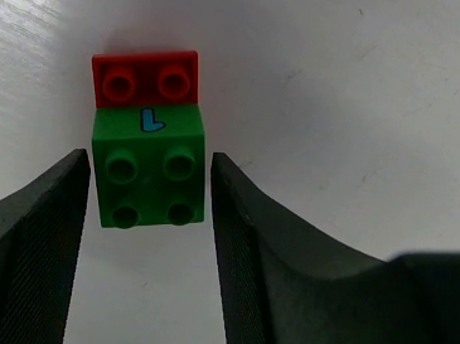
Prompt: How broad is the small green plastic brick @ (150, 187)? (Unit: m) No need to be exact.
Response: I'd put it at 0.03m.

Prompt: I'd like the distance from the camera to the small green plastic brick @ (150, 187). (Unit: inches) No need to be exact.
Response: Roughly 6in from the viewpoint.

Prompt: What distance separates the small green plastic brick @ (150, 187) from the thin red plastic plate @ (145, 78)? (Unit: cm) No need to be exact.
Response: It's about 3cm.

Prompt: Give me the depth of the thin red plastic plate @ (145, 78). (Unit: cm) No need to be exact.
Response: Around 15cm.

